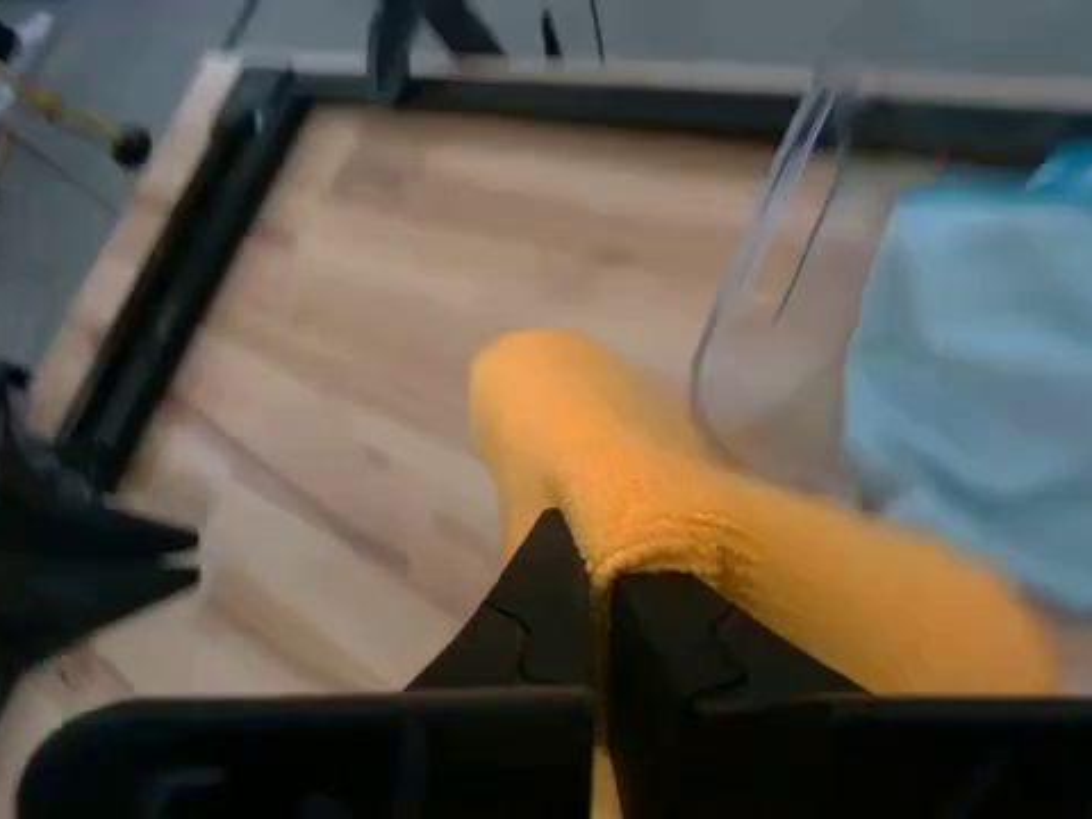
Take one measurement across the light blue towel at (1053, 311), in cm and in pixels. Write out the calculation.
Real size ≈ 14.4 cm
Endpoints: (1053, 155), (1053, 597)
Size in pixels = 597 − 155 = 442 px
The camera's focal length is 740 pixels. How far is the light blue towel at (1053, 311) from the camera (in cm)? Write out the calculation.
Depth = focal length × real size ÷ size in pixels = 740 × 14.4 ÷ 442 = 24.1 cm
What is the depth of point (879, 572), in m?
0.099
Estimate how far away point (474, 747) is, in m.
0.036
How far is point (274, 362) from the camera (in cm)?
46.6
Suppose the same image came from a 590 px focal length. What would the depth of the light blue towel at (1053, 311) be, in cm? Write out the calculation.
Depth = focal length × real size ÷ size in pixels = 590 × 14.4 ÷ 442 = 19.2 cm
